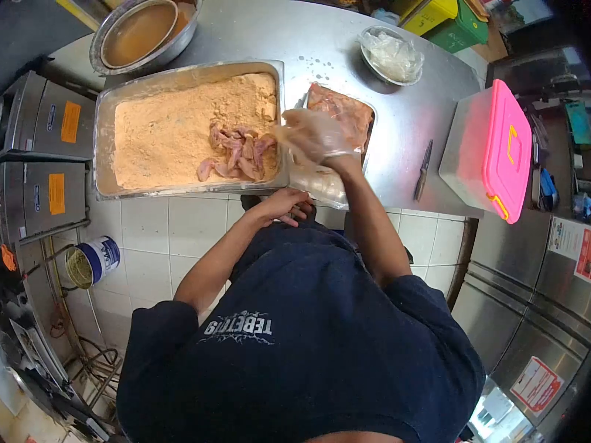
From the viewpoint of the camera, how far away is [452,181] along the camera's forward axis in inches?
24.78

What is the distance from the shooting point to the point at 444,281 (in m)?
1.685

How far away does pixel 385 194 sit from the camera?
663 millimetres

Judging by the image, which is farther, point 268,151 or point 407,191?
point 407,191

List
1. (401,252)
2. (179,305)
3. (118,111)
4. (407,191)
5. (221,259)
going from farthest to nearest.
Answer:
(407,191)
(118,111)
(221,259)
(401,252)
(179,305)

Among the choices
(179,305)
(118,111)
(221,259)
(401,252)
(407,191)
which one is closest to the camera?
(179,305)

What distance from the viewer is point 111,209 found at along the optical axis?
4.017 ft

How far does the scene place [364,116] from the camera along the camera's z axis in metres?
0.541

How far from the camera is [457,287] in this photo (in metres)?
1.533

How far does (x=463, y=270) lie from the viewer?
5.000 ft

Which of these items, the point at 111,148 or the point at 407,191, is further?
the point at 407,191

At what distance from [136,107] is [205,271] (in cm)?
53.5

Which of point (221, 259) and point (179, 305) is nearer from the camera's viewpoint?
point (179, 305)

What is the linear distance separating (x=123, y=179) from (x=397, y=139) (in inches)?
33.06

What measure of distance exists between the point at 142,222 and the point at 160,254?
0.258 meters

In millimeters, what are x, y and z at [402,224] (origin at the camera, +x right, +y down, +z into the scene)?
(795, 18, 1559)

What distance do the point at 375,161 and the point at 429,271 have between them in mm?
1464

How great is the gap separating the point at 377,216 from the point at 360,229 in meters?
0.034

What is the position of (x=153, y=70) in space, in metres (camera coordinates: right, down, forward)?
(-0.434, -0.486, 0.495)

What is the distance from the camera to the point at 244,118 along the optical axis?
0.525m

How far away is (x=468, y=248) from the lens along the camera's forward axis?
4.960 feet

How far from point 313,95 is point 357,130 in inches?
5.62

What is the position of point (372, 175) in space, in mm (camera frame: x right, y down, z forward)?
(236, -138, 657)
